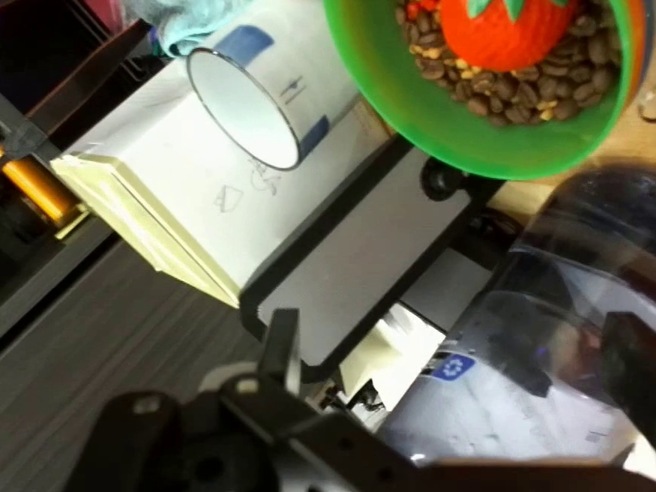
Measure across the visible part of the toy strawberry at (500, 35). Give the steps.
Real span ≈ 3.8 cm
Opposite edges: (444, 35), (561, 35)
Span in the image = 561 − 444 = 117 px
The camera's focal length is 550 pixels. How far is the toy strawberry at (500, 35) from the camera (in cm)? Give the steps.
Depth = focal length × real span / span in the image = 550 × 3.8 / 117 = 17.9 cm
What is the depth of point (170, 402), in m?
0.106
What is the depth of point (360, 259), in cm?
27.6
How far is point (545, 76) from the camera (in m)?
0.213
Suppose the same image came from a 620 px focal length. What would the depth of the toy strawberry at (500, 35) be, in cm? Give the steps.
Depth = focal length × real span / span in the image = 620 × 3.8 / 117 = 20.1 cm
